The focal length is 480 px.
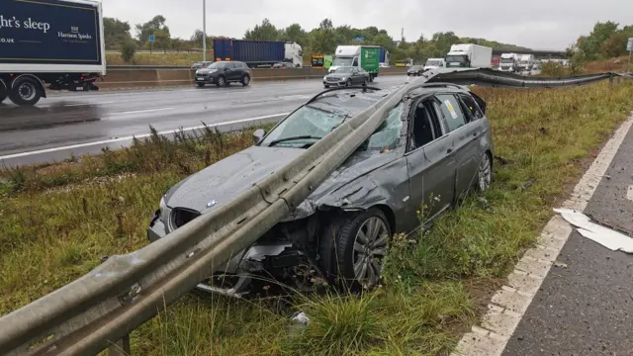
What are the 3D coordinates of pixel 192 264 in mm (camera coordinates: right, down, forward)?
(-610, 426, 2354)

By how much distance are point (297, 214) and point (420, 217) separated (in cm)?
130

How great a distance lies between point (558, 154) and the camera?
25.5ft

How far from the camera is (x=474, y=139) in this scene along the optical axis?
567 cm

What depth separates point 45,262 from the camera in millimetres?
4305

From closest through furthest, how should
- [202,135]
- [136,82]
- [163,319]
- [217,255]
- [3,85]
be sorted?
[217,255], [163,319], [202,135], [3,85], [136,82]

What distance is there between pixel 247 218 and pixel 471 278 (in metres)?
1.98

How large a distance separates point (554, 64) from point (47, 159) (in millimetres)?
28197

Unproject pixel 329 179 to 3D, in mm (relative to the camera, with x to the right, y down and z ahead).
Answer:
(105, 12, 3773)

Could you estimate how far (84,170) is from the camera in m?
7.91

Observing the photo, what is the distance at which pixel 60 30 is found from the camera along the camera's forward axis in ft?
68.3

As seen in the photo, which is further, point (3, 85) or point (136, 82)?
point (136, 82)

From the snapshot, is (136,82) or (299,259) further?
(136,82)

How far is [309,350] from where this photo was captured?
2730mm

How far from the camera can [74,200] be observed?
234 inches

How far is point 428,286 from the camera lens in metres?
3.52

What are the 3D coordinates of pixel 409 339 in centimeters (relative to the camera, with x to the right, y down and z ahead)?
(56, 96, 285)

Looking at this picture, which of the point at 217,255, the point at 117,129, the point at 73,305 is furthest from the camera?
the point at 117,129

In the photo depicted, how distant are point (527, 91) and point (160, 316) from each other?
62.1 ft

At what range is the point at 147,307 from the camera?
2.10 meters

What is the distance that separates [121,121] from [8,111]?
5499 mm

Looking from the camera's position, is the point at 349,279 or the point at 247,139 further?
the point at 247,139

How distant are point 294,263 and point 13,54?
20582 mm
